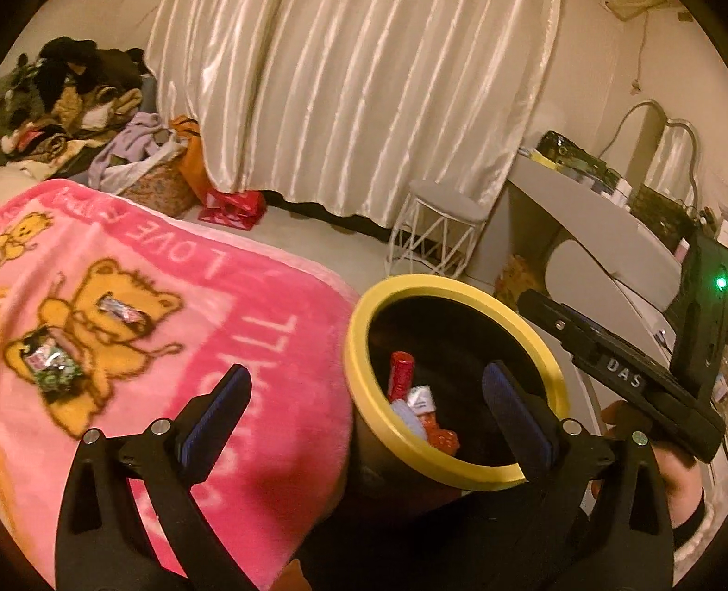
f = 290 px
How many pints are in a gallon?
There are eight pints in a gallon.
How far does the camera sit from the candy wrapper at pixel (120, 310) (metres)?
0.192 metres
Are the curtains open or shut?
The curtains are drawn shut.
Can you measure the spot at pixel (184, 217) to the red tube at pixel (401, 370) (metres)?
1.385 metres
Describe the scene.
A bedroom is seen past black gripper fingers, with a pink bear-patterned blanket on the left and a yellow-rimmed dark bin holding a few bits of rubbish beside it. Behind them are a pile of clothes, long pale curtains and a small stool. A grey dressing table with a mirror stands on the right, where a hand is also visible.
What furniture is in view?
A bed, a stool and a dressing table with a mirror
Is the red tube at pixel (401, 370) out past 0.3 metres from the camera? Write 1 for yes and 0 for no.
1
